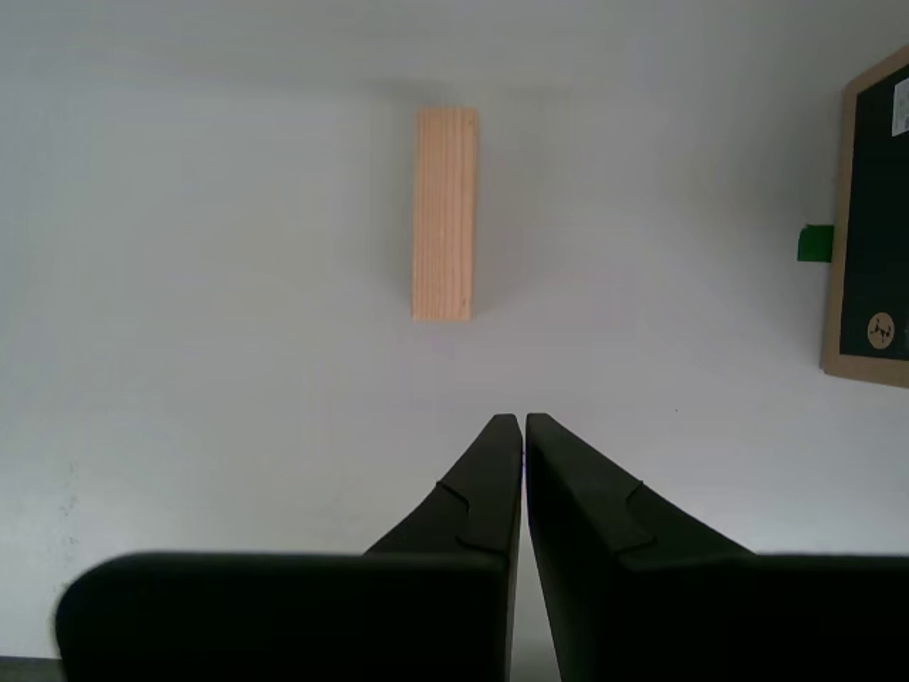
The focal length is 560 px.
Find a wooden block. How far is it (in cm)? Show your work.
Position in the image: (443, 213)
Edges: (442, 321), (448, 106)
Span in pixels = √((448 - 442)² + (321 - 106)²) = 215 px
True span ≈ 12.2 cm
Distance = focal length × true span / span in pixels = 560 × 12.2 / 215 = 31.8 cm
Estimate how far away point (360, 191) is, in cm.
38.6
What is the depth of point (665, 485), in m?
0.389
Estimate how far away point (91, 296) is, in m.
0.392
